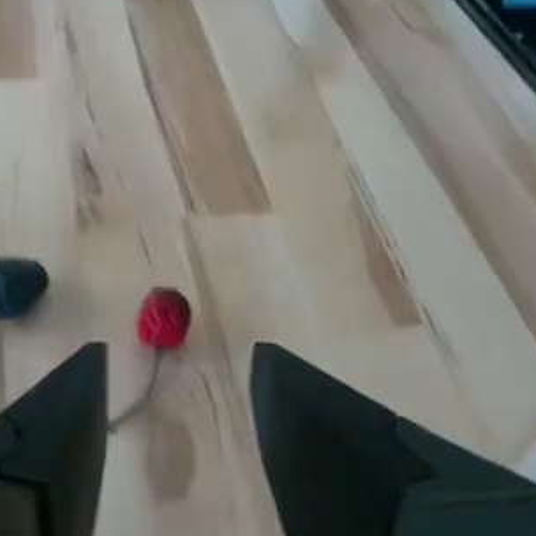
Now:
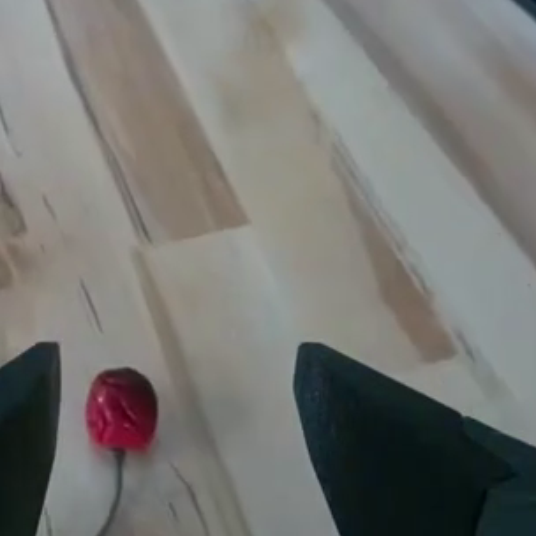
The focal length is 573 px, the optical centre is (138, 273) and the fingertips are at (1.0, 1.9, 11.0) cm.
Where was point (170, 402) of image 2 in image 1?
[198, 323]
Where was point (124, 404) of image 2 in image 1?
[168, 313]
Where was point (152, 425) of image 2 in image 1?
[186, 330]
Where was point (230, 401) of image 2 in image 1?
[243, 328]
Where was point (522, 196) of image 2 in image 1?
[496, 223]
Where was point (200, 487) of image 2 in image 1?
[213, 382]
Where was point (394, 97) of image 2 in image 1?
[404, 136]
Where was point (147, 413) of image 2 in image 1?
[183, 324]
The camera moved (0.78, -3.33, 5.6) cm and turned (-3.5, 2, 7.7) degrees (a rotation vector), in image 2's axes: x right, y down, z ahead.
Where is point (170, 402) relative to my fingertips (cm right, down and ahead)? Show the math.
Same point in image 1: (198, 323)
Lens distortion: small
With the camera's turn undone = (198, 323) rotated by (3.5, -2, -7.7) degrees = (182, 281)
Disparity in y = 281 - 402 = -121 px
Pixels from centre = 281 - 273 = 8 px
Depth = (focal length × move down - pixels from centre × move ahead) / disparity = (573 × (-3.33) - 8 × 5.6) / (-121) = (-1908.09 - 44.8) / (-121) = -1952.89 / (-121) = 16.1 cm
Right of the camera = (x - centre x) × depth / focal length = (170 - 138) × 16.1 / 573 = 0.9 cm
Down from the camera = (y - centre y) × depth / focal length = (402 - 273) × 16.1 / 573 = 3.6 cm
Offset = (right, down, depth) - fingertips = (0.9, 3.6, 16.1) - (1.0, 1.9, 11.0) = (-0.1, 1.7, 5.1) cm
If I closed now, would that point be between the fingertips? no
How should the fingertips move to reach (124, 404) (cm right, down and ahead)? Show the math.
Same point in image 1: (168, 313)
Lens distortion: small
With the camera's turn undone = (168, 313) rotated by (3.5, -2, -7.7) degrees = (151, 275)
Disparity in y = 275 - 404 = -129 px
Pixels from centre = 275 - 273 = 2 px
Depth = (focal length × move down - pixels from centre × move ahead) / disparity = (573 × (-3.33) - 2 × 5.6) / (-129) = (-1908.09 - 11.2) / (-129) = -1919.29 / (-129) = 14.9 cm
Right of the camera = (x - centre x) × depth / focal length = (124 - 138) × 14.9 / 573 = -0.4 cm
Down from the camera = (y - centre y) × depth / focal length = (404 - 273) × 14.9 / 573 = 3.4 cm
Offset = (right, down, depth) - fingertips = (-0.4, 3.4, 14.9) - (1.0, 1.9, 11.0) = (-1.4, 1.5, 3.9) cm
If I closed now, would that point be between the fingertips? no
